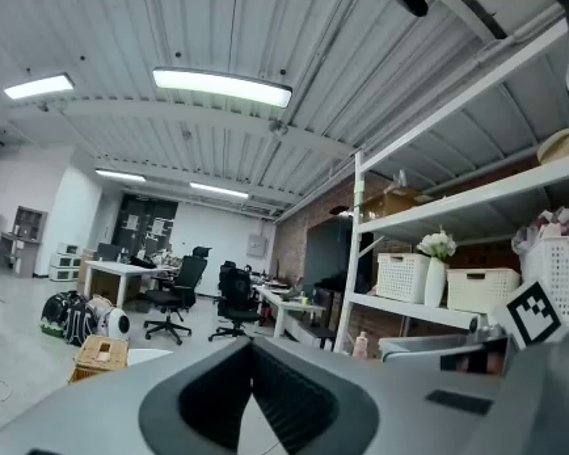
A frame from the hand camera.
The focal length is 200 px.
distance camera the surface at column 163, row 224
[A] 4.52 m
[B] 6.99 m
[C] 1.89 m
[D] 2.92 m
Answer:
A
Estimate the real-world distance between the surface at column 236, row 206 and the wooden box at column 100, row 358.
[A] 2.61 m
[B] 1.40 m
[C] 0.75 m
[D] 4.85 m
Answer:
D
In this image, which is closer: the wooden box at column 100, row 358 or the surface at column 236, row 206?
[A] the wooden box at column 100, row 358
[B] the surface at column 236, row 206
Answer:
A
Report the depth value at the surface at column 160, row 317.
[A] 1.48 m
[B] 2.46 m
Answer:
B
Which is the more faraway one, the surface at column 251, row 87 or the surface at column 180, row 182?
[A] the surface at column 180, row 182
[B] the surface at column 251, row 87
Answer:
A
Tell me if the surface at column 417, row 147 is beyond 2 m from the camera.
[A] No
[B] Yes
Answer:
A
